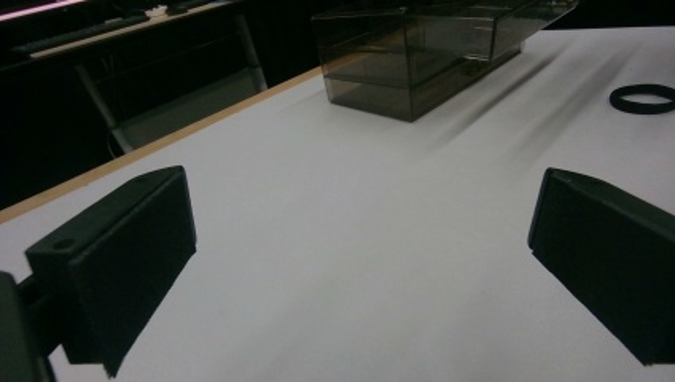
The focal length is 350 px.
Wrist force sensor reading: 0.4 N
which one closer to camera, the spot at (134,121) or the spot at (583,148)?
The spot at (583,148) is closer to the camera.
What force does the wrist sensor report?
0.4 N.
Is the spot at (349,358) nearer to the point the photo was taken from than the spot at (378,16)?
yes
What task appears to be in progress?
Unclear; possibly tabletop manipulation.
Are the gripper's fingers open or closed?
Open.
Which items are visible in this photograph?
A translucent dark box, a black ring, two dark gripper fingers, a white tabletop and a desk in the background are visible.
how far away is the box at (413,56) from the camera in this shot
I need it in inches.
I'd estimate 12.6 inches.
